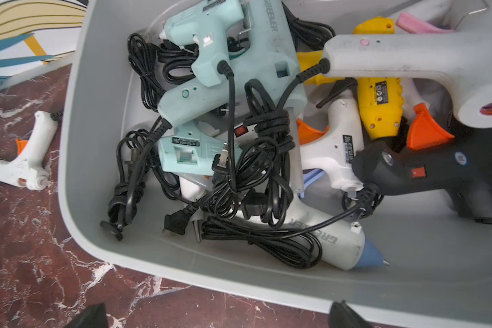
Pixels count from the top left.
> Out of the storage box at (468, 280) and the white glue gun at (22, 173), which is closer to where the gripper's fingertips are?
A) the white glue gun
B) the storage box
B
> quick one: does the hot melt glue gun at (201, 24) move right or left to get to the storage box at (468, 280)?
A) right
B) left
A
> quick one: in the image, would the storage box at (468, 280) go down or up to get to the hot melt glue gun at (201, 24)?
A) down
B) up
B
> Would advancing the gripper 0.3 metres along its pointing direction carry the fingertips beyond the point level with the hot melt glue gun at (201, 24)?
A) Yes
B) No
A
